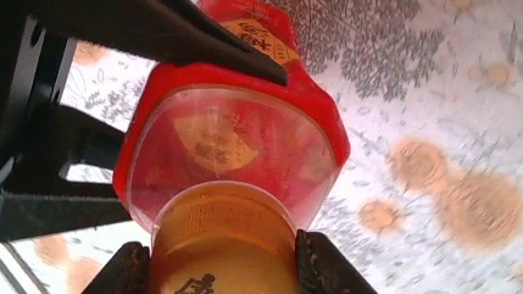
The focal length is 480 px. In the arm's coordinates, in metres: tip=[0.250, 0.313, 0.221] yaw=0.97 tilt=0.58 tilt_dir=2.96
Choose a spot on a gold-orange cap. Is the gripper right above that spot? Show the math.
Gold-orange cap: pixel (222, 281)
Spot straight below the gripper: (221, 261)
Error right in the picture ≈ 0.004 m
Error up in the picture ≈ 0.000 m
Picture right, in the arm's axes = (cos(yaw), sin(yaw)) = (cos(0.97), sin(0.97)) = (0.565, 0.825)
Picture up, in the arm's axes = (-sin(yaw), cos(yaw)) = (-0.825, 0.565)
Move = error right · picture right + error up · picture up = 0.004 · (0.565, 0.825) + 0.000 · (-0.825, 0.565) = (0.002, 0.003) m
Target = tip + move = (0.250, 0.313) + (0.002, 0.003) = (0.252, 0.316) m
Distance to move = √(0.002² + 0.003²) = 0.004 m
Lined up (within 0.02 m)? 0.004 < 0.02, so yes
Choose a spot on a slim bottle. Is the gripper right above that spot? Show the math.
Slim bottle: pixel (232, 157)
Spot straight below the gripper: (221, 261)
Error right in the picture ≈ -0.004 m
Error up in the picture ≈ 0.019 m
Picture right, in the arm's axes = (cos(yaw), sin(yaw)) = (cos(0.97), sin(0.97)) = (0.565, 0.825)
Picture up, in the arm's axes = (-sin(yaw), cos(yaw)) = (-0.825, 0.565)
Move = error right · picture right + error up · picture up = -0.004 · (0.565, 0.825) + 0.019 · (-0.825, 0.565) = (-0.018, 0.007) m
Target = tip + move = (0.250, 0.313) + (-0.018, 0.007) = (0.232, 0.320) m
Distance to move = √((-0.018)² + 0.007²) = 0.019 m
Lined up (within 0.02 m)? 0.019 < 0.02, so yes
